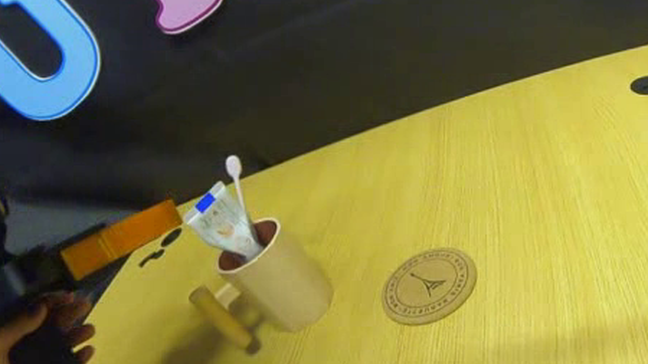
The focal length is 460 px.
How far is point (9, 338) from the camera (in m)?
0.22
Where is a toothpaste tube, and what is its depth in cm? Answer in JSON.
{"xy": [216, 217], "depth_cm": 37.5}
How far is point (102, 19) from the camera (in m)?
0.55
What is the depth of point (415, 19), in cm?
56.4
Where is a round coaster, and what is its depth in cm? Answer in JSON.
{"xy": [434, 282], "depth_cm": 39.5}
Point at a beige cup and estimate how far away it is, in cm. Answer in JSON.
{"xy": [287, 285], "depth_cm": 41.3}
